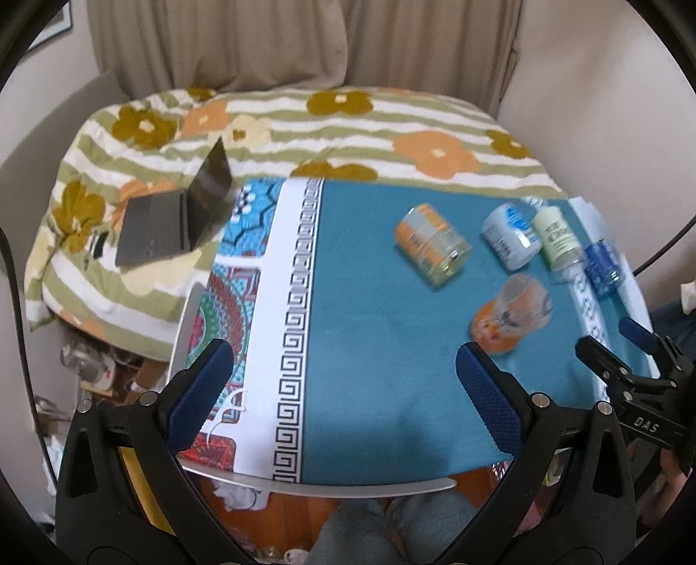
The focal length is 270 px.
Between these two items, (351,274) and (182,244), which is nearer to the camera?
(351,274)

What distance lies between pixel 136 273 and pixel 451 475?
0.71 m

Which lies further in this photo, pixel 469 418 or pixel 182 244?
pixel 182 244

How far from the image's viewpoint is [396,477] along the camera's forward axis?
0.627ft

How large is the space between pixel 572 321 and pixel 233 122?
1159mm

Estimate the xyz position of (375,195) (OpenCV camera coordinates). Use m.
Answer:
(0.044, -0.107, 0.396)

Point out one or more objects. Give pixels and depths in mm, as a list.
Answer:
- laptop [178, 217]: 621 mm
- flowered bed [326, 121]: 860 mm

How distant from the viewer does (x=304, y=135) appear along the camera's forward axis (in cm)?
81.9

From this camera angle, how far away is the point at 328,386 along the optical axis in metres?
0.24

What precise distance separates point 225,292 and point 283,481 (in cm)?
21.7

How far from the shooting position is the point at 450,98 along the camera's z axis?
1136 millimetres

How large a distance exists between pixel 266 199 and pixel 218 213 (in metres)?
0.32

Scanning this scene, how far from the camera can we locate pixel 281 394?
0.24m

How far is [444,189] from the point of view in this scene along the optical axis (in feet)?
2.28

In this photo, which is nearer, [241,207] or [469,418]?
[469,418]

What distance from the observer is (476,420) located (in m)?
0.22

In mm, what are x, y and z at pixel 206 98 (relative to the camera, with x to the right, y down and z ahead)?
(-716, -860, 1040)

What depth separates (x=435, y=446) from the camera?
0.21 meters
